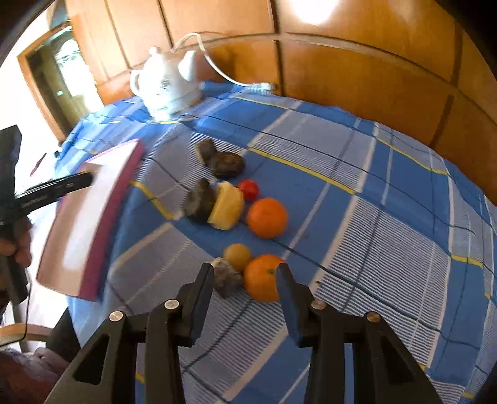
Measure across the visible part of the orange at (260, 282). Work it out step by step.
Physical span ≈ 4.1 cm
Endpoints: (257, 301), (267, 253)
Span in the image = √((267 - 257)² + (301 - 253)²) = 49 px
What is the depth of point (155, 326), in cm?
6.0
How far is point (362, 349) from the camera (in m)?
0.050
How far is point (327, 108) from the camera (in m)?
0.329
